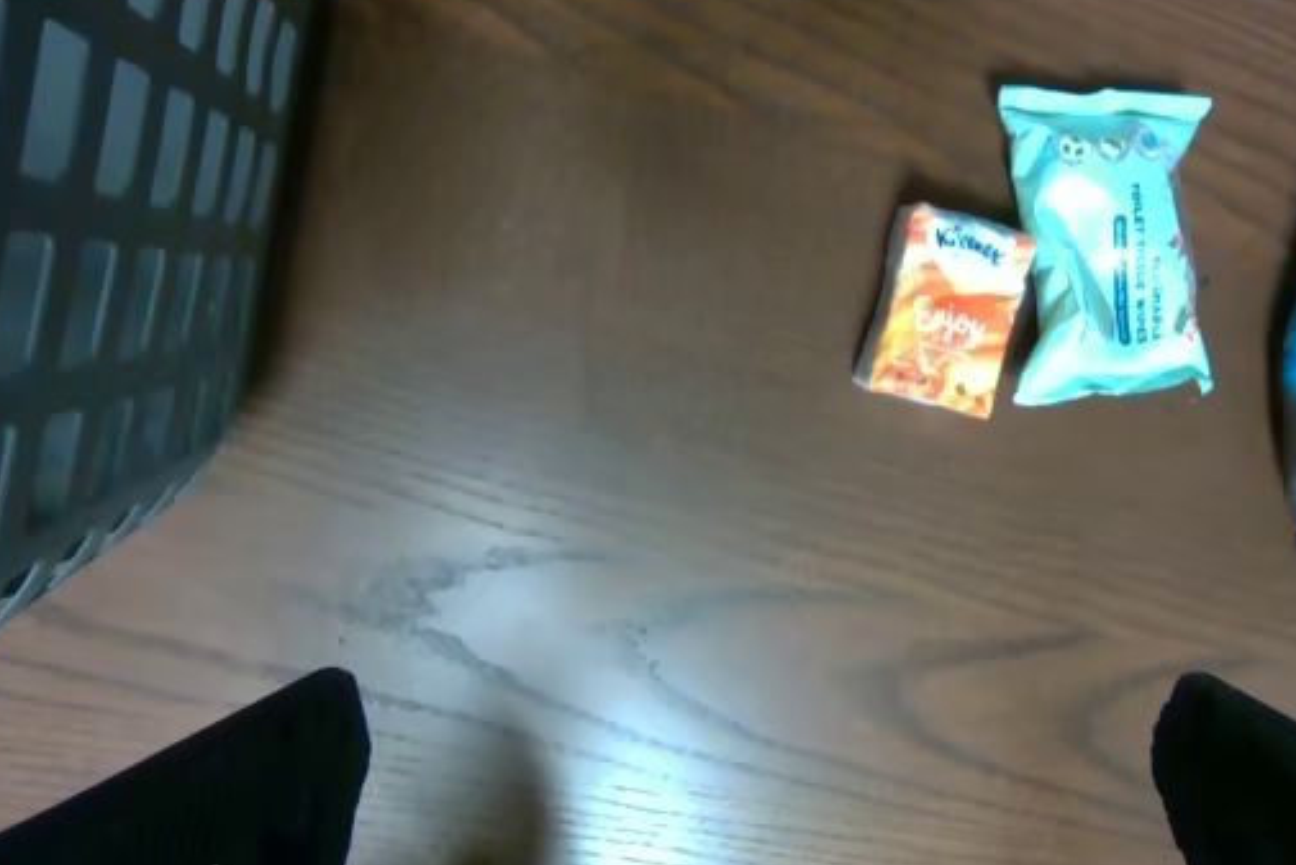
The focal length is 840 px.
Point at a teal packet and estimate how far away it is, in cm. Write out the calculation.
Position in the image: (1099, 142)
Edge pixels: (1104, 91), (1104, 393)
Size in pixels = 393 − 91 = 302 px
Real size ≈ 11.8 cm
Depth = focal length × real size ÷ size in pixels = 840 × 11.8 ÷ 302 = 32.8 cm
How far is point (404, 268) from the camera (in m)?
0.31
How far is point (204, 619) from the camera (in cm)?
31.4
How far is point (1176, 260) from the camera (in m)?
0.31
